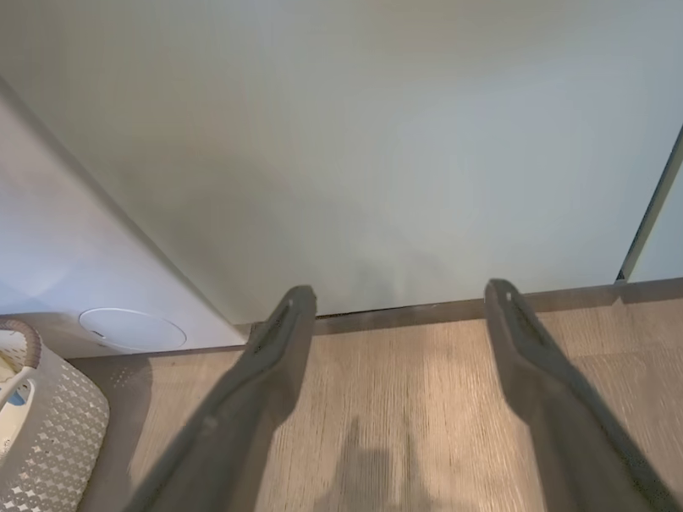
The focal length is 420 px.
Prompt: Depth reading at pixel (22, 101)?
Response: 0.261 m.

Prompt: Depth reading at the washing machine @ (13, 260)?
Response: 0.396 m.

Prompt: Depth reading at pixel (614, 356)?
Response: 0.425 m.

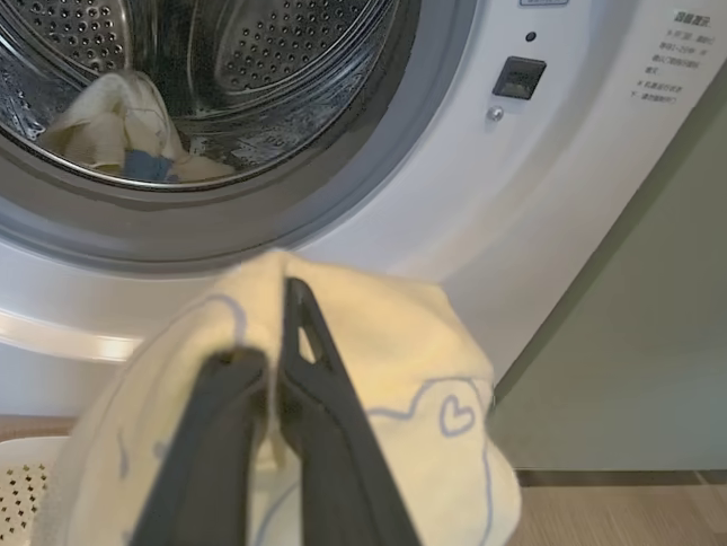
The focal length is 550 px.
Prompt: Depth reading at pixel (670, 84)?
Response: 0.298 m.

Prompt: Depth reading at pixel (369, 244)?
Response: 0.370 m.

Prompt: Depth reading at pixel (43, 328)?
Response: 0.375 m.

